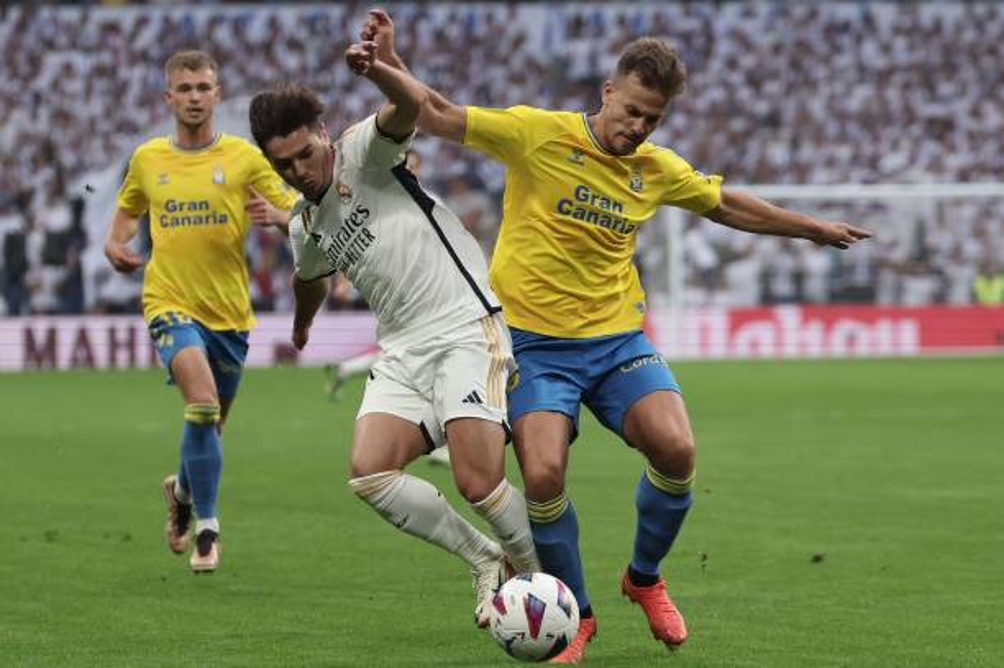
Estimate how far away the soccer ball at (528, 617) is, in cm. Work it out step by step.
Opposite edges: (489, 617), (579, 617)
Actual size ~ 30.3 cm
Size in the image = 579 - 489 = 90 px
Focal length ~ 3780 px
Depth = focal length * actual size / size in the image = 3780 * 30.3 / 90 = 1272.6 cm
